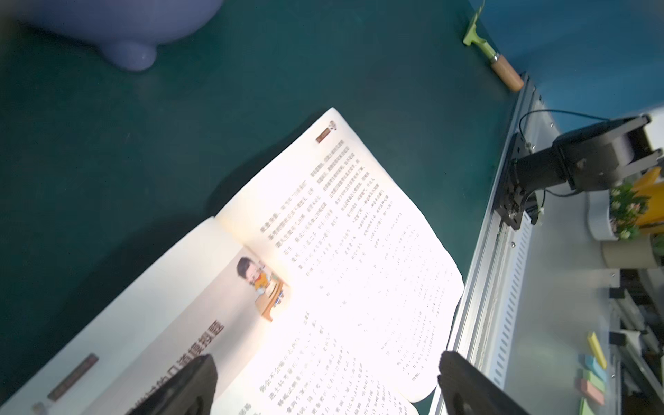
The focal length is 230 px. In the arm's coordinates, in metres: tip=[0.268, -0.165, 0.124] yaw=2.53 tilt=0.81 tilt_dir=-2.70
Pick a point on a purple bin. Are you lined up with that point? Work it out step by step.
Purple bin: at (125, 26)
Spot straight below the gripper: (276, 312)
Error right in the picture ≈ -0.103 m
Error up in the picture ≈ 0.160 m
Picture right, in the arm's axes = (cos(yaw), sin(yaw)) = (cos(2.53), sin(2.53)) = (-0.819, 0.574)
Picture up, in the arm's axes = (-sin(yaw), cos(yaw)) = (-0.574, -0.819)
Move = error right · picture right + error up · picture up = -0.103 · (-0.819, 0.574) + 0.160 · (-0.574, -0.819) = (-0.007, -0.190) m
Target = tip + move = (0.268, -0.165) + (-0.007, -0.190) = (0.261, -0.355) m
Distance to move = √((-0.007)² + (-0.190)²) = 0.190 m
Lined up (within 0.02 m)? 0.190 ≥ 0.02, so no
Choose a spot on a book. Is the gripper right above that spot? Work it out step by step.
Book: at (312, 286)
Spot straight below the gripper: (276, 312)
Error right in the picture ≈ 0.035 m
Error up in the picture ≈ 0.014 m
Picture right, in the arm's axes = (cos(yaw), sin(yaw)) = (cos(2.53), sin(2.53)) = (-0.819, 0.574)
Picture up, in the arm's axes = (-sin(yaw), cos(yaw)) = (-0.574, -0.819)
Move = error right · picture right + error up · picture up = 0.035 · (-0.819, 0.574) + 0.014 · (-0.574, -0.819) = (-0.037, 0.009) m
Target = tip + move = (0.268, -0.165) + (-0.037, 0.009) = (0.231, -0.156) m
Distance to move = √((-0.037)² + 0.009²) = 0.038 m
Lined up (within 0.02 m)? 0.038 ≥ 0.02, so no
